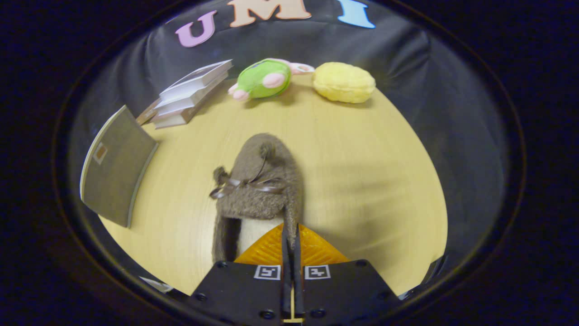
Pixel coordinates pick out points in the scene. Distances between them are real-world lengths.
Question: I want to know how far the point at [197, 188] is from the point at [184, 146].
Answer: approx. 14.6 centimeters

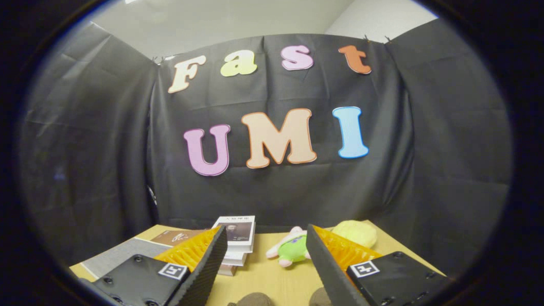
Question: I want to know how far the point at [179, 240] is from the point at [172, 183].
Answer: approx. 54.4 centimeters

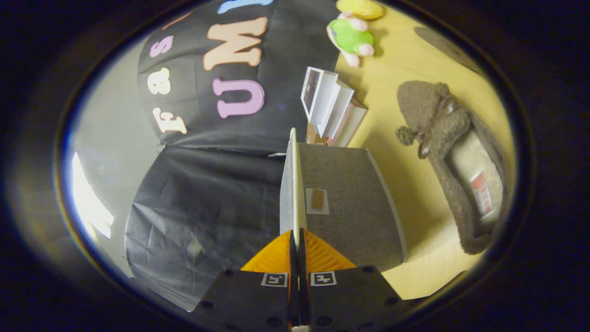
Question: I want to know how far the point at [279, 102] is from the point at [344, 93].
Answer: approx. 59.1 centimeters

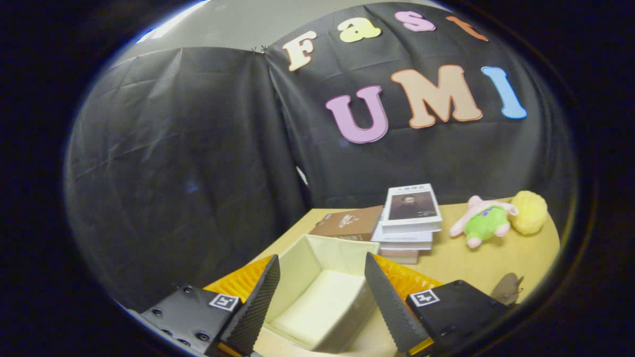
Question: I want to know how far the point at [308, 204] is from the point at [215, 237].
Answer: approx. 62.3 centimeters

